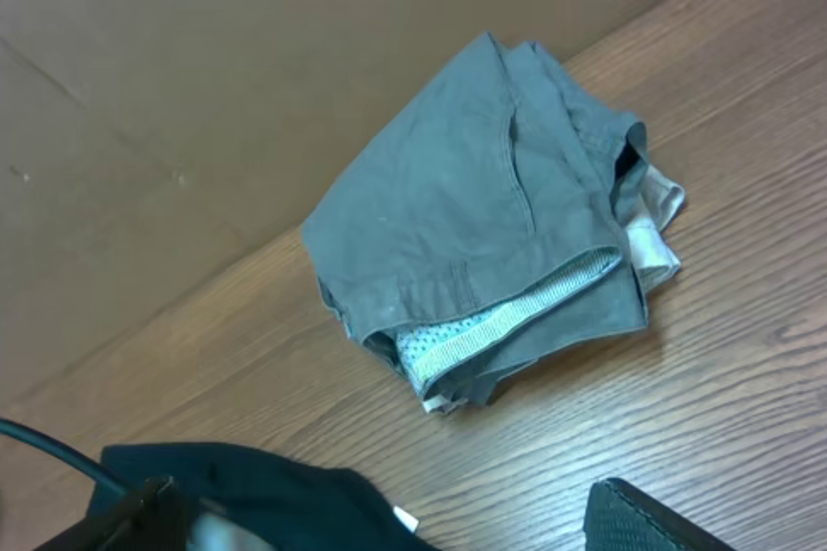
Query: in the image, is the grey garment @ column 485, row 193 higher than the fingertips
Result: yes
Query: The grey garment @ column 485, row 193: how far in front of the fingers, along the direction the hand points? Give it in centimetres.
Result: around 38.5 cm
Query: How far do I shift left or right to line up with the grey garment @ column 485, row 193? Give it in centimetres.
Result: right: 8.1 cm
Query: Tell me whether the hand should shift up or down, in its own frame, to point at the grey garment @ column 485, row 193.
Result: down
